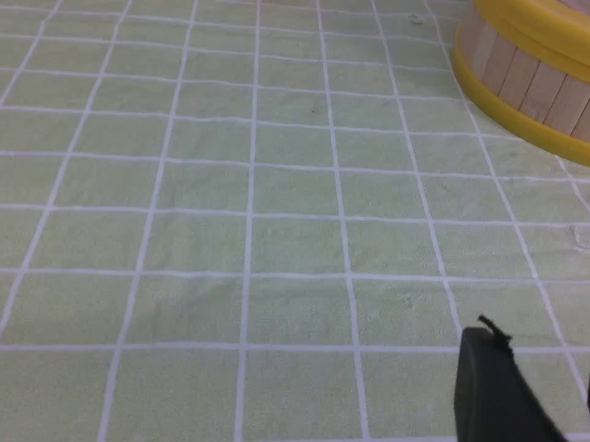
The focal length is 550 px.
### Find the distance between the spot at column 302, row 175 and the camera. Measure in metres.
Around 0.310 metres.

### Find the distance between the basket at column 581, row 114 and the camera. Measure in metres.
Around 0.324 metres.

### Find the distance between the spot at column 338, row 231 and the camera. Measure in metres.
Around 0.281 metres.

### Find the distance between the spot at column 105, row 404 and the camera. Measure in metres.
Around 0.208 metres.

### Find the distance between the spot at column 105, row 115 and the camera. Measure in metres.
Around 0.331 metres.

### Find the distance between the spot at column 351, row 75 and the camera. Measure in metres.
Around 0.391 metres.

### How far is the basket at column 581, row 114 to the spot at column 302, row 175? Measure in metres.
Around 0.173 metres.

